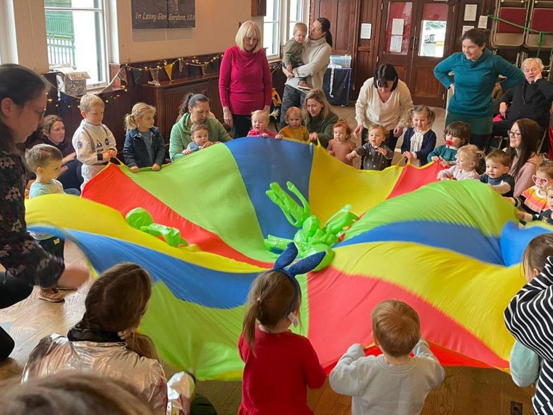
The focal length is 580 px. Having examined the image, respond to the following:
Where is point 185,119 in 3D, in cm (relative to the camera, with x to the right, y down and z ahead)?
(-65, -62, 411)

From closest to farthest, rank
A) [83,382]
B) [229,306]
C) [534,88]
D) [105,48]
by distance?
[83,382], [229,306], [534,88], [105,48]

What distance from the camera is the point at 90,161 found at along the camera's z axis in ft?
12.2

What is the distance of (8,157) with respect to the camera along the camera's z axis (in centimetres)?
155

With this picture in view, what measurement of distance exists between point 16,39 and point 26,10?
23 centimetres

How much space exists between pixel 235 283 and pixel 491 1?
25.9ft

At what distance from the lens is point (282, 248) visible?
10.0 ft

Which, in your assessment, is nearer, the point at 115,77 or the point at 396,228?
the point at 396,228

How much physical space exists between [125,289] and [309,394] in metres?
1.19

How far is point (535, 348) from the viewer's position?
1.21m

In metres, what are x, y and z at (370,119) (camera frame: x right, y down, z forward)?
(0.74, -0.69, 4.53)

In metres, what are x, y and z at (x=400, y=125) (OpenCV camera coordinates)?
(0.96, -0.63, 4.43)

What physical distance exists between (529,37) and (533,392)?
7.17 m

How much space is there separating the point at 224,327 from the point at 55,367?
957 mm

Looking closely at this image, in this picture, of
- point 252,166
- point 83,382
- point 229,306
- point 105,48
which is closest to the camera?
point 83,382

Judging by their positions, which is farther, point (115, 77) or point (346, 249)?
point (115, 77)

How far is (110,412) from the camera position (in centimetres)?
61

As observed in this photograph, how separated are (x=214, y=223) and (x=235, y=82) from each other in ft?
5.95

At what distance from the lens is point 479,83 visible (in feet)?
13.7

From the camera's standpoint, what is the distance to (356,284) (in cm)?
235

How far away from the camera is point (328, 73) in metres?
9.62

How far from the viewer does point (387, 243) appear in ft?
8.22

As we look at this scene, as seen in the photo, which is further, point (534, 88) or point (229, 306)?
point (534, 88)
